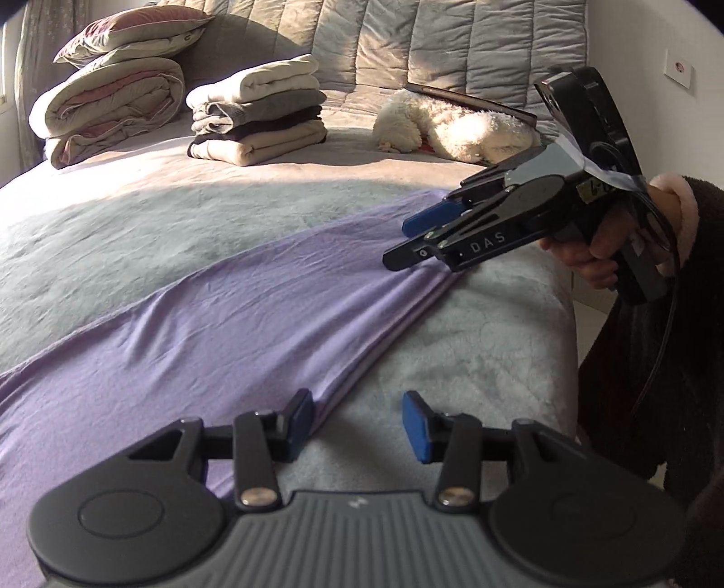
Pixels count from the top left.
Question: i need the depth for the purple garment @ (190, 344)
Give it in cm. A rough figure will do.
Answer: 18

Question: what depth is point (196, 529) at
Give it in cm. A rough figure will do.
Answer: 5

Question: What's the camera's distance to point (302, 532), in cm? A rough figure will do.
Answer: 5

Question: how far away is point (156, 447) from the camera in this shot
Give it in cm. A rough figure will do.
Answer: 7

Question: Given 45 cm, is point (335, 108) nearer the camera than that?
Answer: No.

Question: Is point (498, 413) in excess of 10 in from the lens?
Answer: No.

